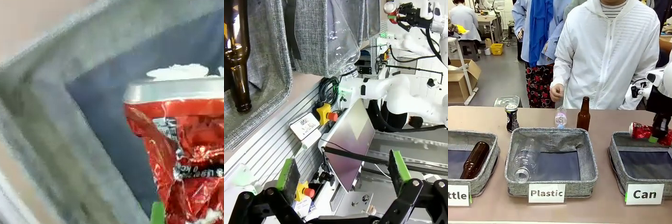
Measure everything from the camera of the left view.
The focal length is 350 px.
Q1. Is point (139,51) further away from the camera than point (172,155)? Return a boolean.
A1. True

Q2. Is point (109,107) further away from the camera than the red can at pixel (193,164)? Return a boolean.
A2. True

Q3. Is point (196,170) further away from the camera than point (65,28)? Return a boolean.
A3. False

Q4. Is point (37,115) further away from the camera than point (167,133)? Return a boolean.
A4. True

Q5. Please estimate how far point (109,107) lies from the red can at pixel (193,164).
A5. I'd say 0.194 m.

Q6. how far point (196,170) from point (65,28)
A6. I get 0.126 m.

